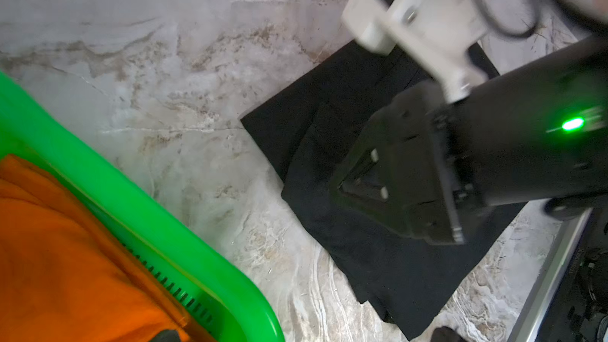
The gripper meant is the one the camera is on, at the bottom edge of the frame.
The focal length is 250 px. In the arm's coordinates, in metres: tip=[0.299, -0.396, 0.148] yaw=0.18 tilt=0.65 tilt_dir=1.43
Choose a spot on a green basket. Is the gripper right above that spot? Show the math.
Green basket: pixel (245, 324)
Spot straight below the gripper: (273, 280)
Error right in the image ≈ -0.024 m
Error up in the image ≈ -0.014 m
Image right, in the arm's axes = (cos(yaw), sin(yaw)) = (cos(0.18), sin(0.18)) = (0.984, 0.179)
Image up, in the arm's axes = (-sin(yaw), cos(yaw)) = (-0.179, 0.984)
Move = error right × image right + error up × image up = -0.024 × (0.984, 0.179) + (-0.014) × (-0.179, 0.984) = (-0.021, -0.018) m
Goal = tip + move = (0.299, -0.396) + (-0.021, -0.018) = (0.278, -0.414) m
Length of the move = √((-0.021)² + (-0.018)²) = 0.028 m
Lined up (within 0.02 m)? 0.028 ≥ 0.02, so no
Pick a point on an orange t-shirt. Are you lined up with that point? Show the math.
Orange t-shirt: pixel (59, 305)
Spot straight below the gripper: (273, 280)
Error right in the image ≈ -0.143 m
Error up in the image ≈ -0.006 m
Image right, in the arm's axes = (cos(yaw), sin(yaw)) = (cos(0.18), sin(0.18)) = (0.984, 0.179)
Image up, in the arm's axes = (-sin(yaw), cos(yaw)) = (-0.179, 0.984)
Move = error right × image right + error up × image up = -0.143 × (0.984, 0.179) + (-0.006) × (-0.179, 0.984) = (-0.140, -0.032) m
Goal = tip + move = (0.299, -0.396) + (-0.140, -0.032) = (0.159, -0.428) m
Length of the move = √((-0.140)² + (-0.032)²) = 0.144 m
Lined up (within 0.02 m)? 0.144 ≥ 0.02, so no
